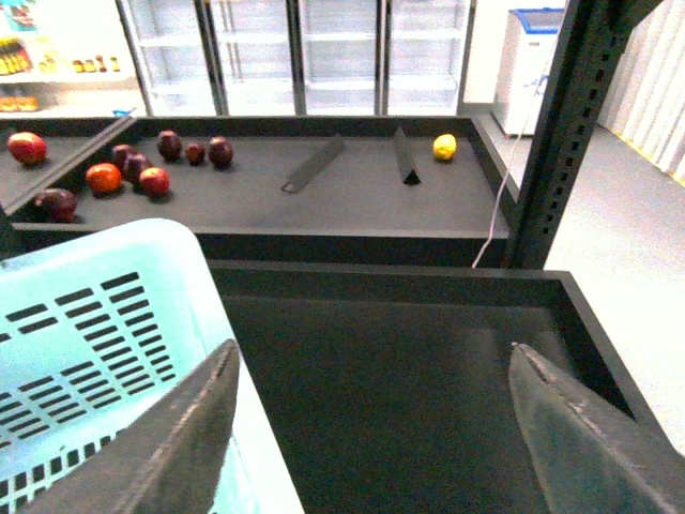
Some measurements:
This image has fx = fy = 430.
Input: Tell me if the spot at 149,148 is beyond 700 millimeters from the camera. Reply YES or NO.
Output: YES
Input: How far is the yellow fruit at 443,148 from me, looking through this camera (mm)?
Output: roughly 1279 millimeters
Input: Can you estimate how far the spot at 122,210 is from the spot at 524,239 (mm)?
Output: roughly 944 millimeters
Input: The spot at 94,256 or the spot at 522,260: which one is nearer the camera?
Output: the spot at 94,256
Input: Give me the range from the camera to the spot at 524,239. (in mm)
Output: roughly 769 millimeters
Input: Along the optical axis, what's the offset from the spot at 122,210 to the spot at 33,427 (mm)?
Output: roughly -722 millimeters
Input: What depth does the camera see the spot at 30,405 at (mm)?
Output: roughly 332 millimeters
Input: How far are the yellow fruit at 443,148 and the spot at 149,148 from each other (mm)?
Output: roughly 955 millimeters
